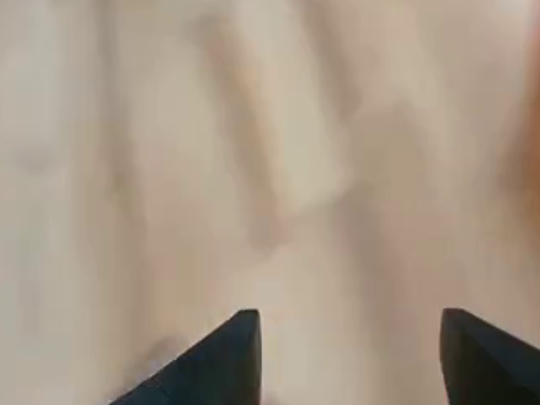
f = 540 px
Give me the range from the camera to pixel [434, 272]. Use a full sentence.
Pixel [434, 272] lies at roughly 305 mm from the camera.
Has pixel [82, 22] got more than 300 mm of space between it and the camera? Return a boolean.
true
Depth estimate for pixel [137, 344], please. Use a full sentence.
Measured from the camera, pixel [137, 344] is 311 mm away.
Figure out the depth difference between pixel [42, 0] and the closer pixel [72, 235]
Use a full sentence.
How much farther pixel [42, 0] is than pixel [72, 235] from the camera: 108 mm.
